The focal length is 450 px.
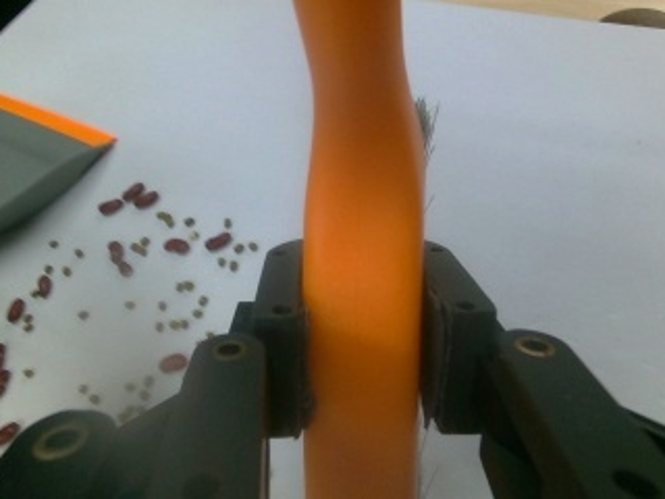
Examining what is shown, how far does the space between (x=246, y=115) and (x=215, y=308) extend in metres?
0.14

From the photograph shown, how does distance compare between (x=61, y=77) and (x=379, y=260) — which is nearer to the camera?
(x=379, y=260)

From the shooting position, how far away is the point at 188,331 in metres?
0.24

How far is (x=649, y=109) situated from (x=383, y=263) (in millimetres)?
233

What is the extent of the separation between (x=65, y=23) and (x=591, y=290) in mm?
491

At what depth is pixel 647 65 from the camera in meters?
0.25

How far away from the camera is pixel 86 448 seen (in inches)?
2.10

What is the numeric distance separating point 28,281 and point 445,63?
0.979 feet

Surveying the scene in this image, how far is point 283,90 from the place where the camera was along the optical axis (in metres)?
0.31

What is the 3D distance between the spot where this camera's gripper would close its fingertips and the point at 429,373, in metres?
0.04

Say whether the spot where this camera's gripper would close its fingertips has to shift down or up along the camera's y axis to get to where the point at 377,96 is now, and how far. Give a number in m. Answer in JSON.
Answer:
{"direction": "up", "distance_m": 0.034}

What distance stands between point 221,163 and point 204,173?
1.3 cm

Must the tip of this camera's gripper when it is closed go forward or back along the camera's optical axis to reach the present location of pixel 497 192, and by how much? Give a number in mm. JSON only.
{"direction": "forward", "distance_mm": 123}

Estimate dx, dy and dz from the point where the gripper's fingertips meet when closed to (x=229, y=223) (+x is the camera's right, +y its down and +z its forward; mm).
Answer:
(-64, -21, 150)

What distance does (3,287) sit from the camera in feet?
0.92

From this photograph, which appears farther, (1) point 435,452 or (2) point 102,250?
(2) point 102,250

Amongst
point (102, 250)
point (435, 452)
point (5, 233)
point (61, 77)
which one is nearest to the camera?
point (435, 452)

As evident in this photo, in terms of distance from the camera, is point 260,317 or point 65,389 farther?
point 65,389

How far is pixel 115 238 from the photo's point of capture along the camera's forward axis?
279mm

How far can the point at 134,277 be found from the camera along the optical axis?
0.26 meters

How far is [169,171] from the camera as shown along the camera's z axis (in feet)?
0.97

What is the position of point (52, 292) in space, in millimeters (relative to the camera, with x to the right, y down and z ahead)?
(-172, 26, 270)

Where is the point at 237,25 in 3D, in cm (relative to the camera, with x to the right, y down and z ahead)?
(-7.6, -17.8, 35.5)

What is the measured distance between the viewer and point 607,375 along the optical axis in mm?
186

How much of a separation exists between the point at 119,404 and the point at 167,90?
0.23m

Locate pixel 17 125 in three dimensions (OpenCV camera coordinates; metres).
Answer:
(-0.254, -0.100, 0.350)

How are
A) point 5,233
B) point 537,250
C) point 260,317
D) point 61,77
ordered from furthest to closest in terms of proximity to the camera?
point 61,77 → point 5,233 → point 537,250 → point 260,317
